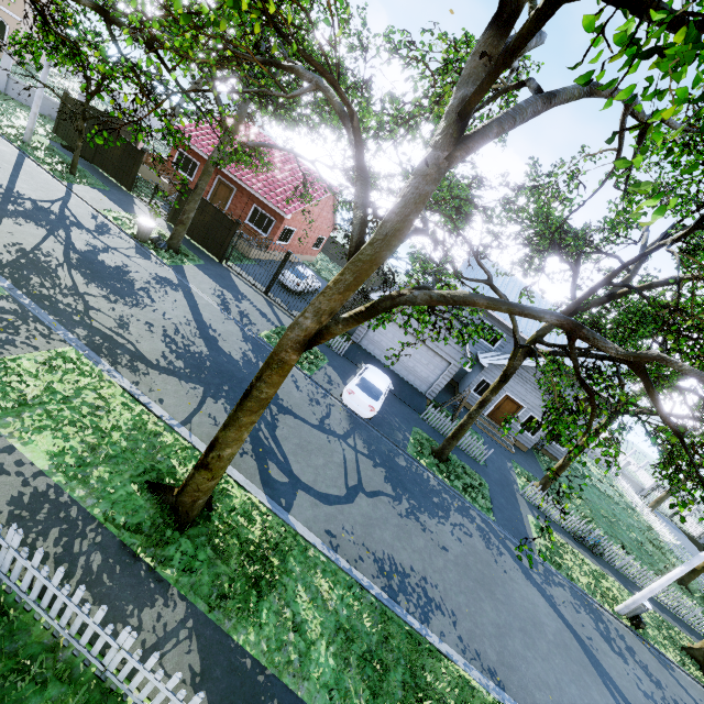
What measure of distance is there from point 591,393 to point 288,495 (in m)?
7.51

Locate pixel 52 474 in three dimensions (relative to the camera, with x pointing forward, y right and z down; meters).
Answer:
(6.45, -5.49, 2.25)

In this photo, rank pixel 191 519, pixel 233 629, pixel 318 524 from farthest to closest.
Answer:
1. pixel 318 524
2. pixel 191 519
3. pixel 233 629

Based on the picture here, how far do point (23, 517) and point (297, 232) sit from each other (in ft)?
81.6

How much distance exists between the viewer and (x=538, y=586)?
508 inches

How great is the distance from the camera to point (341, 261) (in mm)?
41531

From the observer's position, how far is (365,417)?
14836 mm

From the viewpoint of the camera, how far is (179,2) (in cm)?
320

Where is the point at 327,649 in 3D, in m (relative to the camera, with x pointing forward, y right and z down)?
(6.82, -0.48, 5.77)

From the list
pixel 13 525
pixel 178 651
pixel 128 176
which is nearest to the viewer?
pixel 13 525

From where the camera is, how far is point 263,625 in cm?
650

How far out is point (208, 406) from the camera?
10.4 metres

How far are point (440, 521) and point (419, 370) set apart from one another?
9.43 metres

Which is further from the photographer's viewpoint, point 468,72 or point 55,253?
point 55,253

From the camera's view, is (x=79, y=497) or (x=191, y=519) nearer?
(x=79, y=497)

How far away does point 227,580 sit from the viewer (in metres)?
6.77

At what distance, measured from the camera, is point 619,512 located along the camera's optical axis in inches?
1052

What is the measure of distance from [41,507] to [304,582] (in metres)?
5.12

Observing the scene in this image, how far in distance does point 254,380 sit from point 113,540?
3791 millimetres

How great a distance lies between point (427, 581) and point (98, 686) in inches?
309

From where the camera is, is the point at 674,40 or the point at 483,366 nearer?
the point at 674,40

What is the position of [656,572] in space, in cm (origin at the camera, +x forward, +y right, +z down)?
(2072, 1790, 1298)

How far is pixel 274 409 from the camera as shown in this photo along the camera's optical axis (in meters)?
12.2
